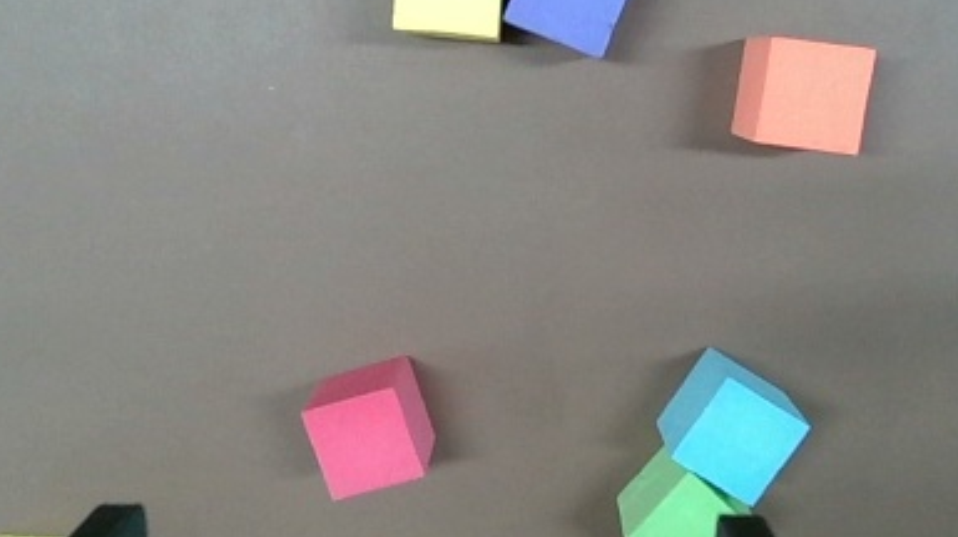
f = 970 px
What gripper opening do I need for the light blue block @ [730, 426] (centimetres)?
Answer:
7.7 cm.
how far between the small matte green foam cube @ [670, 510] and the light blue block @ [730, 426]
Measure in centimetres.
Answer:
6.2 cm.
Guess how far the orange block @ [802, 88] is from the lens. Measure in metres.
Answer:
0.538 m.
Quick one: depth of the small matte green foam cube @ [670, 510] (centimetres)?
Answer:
57.3 cm.
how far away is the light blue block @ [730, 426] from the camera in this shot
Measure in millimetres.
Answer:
567 mm.
